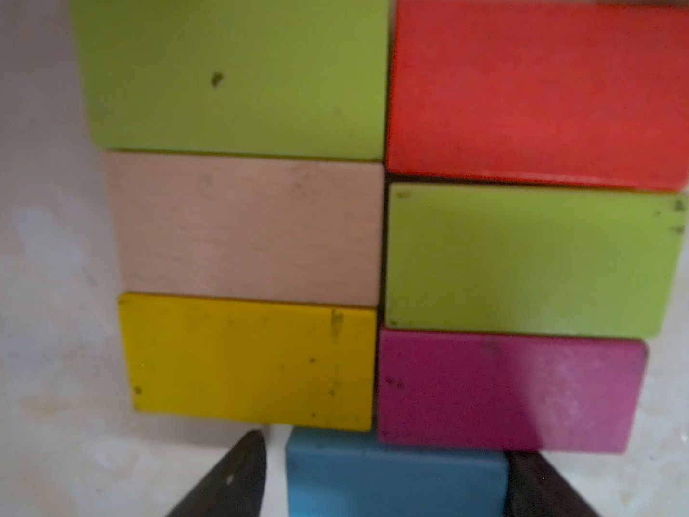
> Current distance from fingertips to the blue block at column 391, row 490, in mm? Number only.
13
